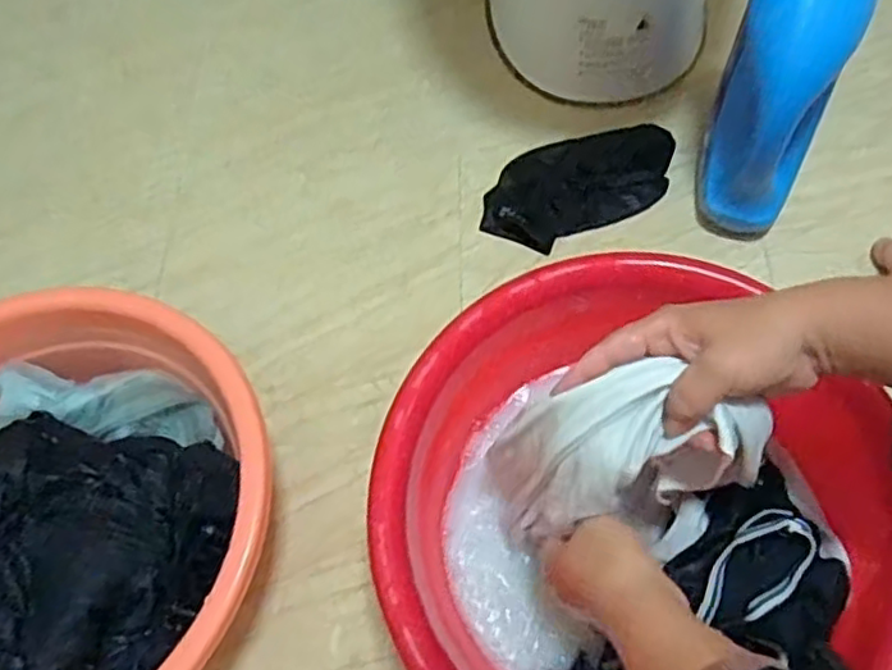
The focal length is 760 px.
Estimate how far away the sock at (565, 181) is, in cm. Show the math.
Edge pixels: (479, 230), (675, 141)
Physical size ~ 21.3 cm
Size in the image = sqrt((675 - 479)**2 + (230 - 141)**2) = 215 px
Depth = focal length * physical size / size in the image = 760 * 21.3 / 215 = 75.3 cm
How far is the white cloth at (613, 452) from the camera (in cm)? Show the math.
Edge pixels: (503, 508), (767, 403)
Physical size ~ 18.4 cm
Size in the image = sqrt((767 - 503)**2 + (508 - 403)**2) = 284 px
Depth = focal length * physical size / size in the image = 760 * 18.4 / 284 = 49.2 cm
